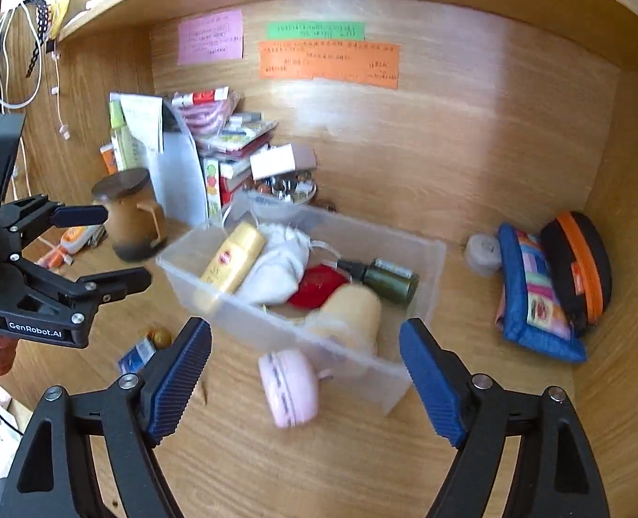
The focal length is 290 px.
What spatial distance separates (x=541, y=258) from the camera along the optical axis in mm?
286

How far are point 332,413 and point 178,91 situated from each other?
56.9 centimetres

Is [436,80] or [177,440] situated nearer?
[177,440]

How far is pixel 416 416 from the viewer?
8.71 inches

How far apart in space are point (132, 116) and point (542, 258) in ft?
1.93

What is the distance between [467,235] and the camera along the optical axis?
0.40 meters

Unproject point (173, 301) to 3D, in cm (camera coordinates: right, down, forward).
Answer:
(-17.3, 5.2, 31.1)

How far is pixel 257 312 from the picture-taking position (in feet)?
0.71

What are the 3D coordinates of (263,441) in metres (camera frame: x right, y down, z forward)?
(-0.044, 0.151, 0.201)

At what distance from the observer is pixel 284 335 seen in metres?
0.22

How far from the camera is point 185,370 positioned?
0.267ft

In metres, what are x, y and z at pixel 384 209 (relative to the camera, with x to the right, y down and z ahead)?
(0.102, -0.075, 0.435)

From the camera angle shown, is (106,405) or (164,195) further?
(164,195)

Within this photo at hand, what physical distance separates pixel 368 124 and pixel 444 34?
0.559ft

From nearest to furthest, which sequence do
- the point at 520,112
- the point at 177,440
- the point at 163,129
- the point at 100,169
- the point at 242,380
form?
the point at 177,440
the point at 242,380
the point at 520,112
the point at 163,129
the point at 100,169

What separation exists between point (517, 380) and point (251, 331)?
28.2cm

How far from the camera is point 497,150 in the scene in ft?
1.03

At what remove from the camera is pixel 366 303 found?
0.804 feet

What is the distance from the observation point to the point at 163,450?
18.0 centimetres

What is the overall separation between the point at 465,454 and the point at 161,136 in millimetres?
379

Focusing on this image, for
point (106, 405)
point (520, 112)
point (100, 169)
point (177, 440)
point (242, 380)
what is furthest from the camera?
point (100, 169)

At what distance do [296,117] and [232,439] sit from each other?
0.42 m

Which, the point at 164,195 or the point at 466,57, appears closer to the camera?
the point at 466,57
